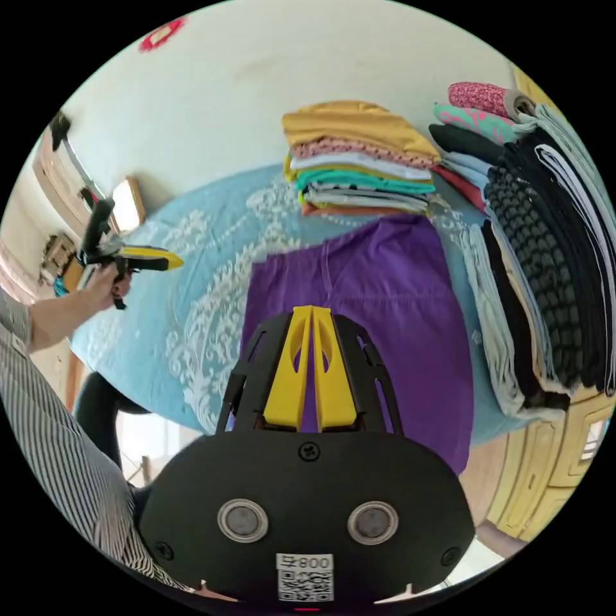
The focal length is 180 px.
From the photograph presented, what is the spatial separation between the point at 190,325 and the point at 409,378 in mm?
358

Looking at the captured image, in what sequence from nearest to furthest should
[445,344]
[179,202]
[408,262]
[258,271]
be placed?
1. [445,344]
2. [408,262]
3. [258,271]
4. [179,202]

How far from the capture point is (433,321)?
206 mm

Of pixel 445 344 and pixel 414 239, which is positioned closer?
pixel 445 344

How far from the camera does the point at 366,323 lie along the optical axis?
0.746ft

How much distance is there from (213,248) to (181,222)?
31.1 centimetres

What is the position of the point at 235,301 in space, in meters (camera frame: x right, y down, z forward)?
(-0.130, -0.019, 0.295)

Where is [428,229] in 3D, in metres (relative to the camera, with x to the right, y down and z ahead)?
(0.213, -0.149, 0.262)

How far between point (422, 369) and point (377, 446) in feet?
0.606

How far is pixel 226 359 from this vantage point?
244mm

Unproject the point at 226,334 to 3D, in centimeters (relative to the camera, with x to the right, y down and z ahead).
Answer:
(-13.4, 3.5, 26.6)

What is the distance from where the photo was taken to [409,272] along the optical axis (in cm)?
23.8

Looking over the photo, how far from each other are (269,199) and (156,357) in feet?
1.565

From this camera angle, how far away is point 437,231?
0.972 ft

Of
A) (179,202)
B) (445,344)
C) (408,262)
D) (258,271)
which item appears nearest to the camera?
(445,344)

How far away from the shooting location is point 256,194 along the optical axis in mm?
472

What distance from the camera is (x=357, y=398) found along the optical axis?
65mm

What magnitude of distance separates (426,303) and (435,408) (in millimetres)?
137

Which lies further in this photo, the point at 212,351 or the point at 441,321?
the point at 212,351

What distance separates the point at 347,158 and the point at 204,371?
1.362 feet

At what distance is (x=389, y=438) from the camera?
4.6 centimetres

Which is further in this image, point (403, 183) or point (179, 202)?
point (179, 202)

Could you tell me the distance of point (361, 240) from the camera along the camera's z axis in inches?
11.01
